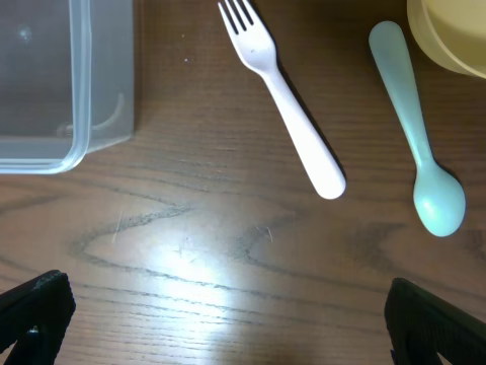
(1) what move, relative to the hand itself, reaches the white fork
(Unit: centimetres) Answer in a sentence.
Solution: Move 1.9 cm to the right, 6.5 cm up and 18.0 cm forward.
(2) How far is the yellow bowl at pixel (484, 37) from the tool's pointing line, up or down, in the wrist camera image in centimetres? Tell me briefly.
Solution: Estimate: 6.8 cm up.
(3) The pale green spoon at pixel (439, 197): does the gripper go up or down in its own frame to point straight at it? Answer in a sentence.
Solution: In the gripper frame, pointing straight at the pale green spoon at pixel (439, 197) requires the gripper to move down.
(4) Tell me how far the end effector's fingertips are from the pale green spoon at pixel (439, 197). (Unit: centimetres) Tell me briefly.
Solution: My estimate: 20.9 cm.
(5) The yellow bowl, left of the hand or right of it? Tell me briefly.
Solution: Confirmed: right.
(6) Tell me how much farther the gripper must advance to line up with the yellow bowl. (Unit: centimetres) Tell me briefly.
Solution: About 16.7 cm, forward only.
